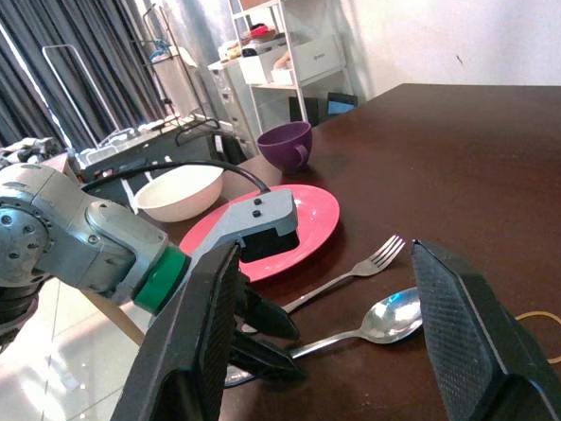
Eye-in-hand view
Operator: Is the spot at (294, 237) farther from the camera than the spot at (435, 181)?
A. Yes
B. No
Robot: B
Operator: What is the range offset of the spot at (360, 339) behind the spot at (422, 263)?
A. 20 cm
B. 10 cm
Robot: A
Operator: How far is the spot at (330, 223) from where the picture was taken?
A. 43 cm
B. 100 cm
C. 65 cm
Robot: A
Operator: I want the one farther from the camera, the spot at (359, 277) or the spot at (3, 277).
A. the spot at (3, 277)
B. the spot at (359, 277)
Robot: B
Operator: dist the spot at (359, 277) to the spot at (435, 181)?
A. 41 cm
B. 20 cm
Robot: B
